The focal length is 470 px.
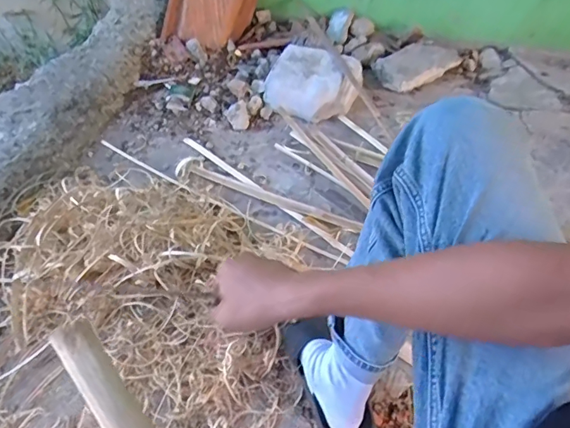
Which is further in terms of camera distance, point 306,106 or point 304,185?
point 306,106

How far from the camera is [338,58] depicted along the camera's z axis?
4.310 ft

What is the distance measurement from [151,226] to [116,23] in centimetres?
94.9

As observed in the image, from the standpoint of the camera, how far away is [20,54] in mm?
2128

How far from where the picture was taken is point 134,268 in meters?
0.85

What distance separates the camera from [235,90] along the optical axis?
1351 millimetres

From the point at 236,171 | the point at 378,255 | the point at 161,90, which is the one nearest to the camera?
the point at 378,255

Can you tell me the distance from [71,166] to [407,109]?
89.8 cm

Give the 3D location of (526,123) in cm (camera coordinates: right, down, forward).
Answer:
(62.0, -23.3, 120.4)

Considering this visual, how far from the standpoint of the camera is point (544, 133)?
3.814ft

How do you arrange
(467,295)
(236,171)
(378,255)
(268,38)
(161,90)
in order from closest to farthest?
(467,295) → (378,255) → (236,171) → (161,90) → (268,38)

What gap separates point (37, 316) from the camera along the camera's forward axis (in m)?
0.89

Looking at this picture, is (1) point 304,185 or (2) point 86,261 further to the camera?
(1) point 304,185

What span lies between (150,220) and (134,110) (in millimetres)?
562

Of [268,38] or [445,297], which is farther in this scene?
[268,38]

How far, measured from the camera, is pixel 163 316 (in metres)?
0.87

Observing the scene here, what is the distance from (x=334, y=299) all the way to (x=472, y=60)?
1287 mm

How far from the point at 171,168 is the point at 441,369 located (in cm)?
91.0

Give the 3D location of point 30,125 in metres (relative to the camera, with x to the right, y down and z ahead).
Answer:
(-0.646, -0.224, 1.192)

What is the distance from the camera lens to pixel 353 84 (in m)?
1.24

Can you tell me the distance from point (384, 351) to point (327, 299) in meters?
0.24

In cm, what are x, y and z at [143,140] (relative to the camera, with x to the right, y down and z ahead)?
(-38.4, -20.0, 127.2)

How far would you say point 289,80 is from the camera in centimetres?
127.2
